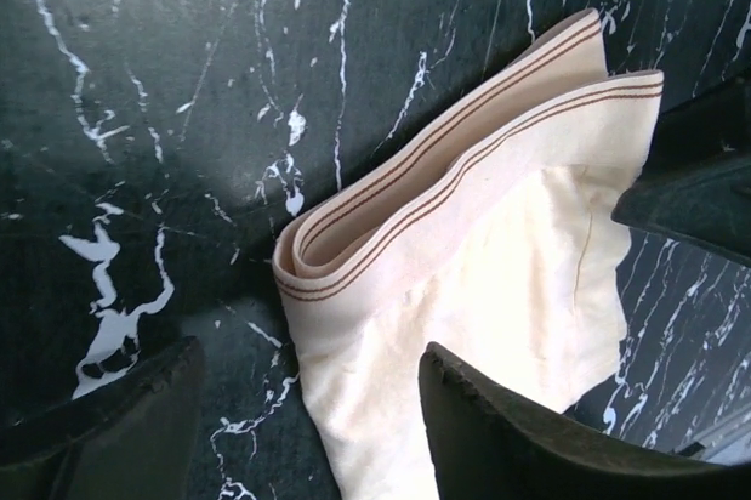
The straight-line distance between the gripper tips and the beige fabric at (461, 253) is 7.4 cm.
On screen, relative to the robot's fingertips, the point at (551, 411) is lower.
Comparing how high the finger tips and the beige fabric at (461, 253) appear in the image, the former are lower.
